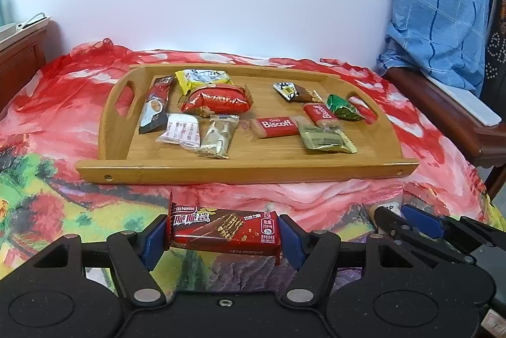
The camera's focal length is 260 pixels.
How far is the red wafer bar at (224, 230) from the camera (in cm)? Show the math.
Actual size ≈ 2.4 cm
Endpoints: (222, 253), (227, 209)
Size in pixels = √((227 - 222)² + (253 - 209)²) = 44 px
Depth = focal length · actual size / size in pixels = 260 · 2.4 / 44 = 14.2 cm
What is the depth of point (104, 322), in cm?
4.6
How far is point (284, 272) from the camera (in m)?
0.18
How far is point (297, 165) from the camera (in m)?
0.24
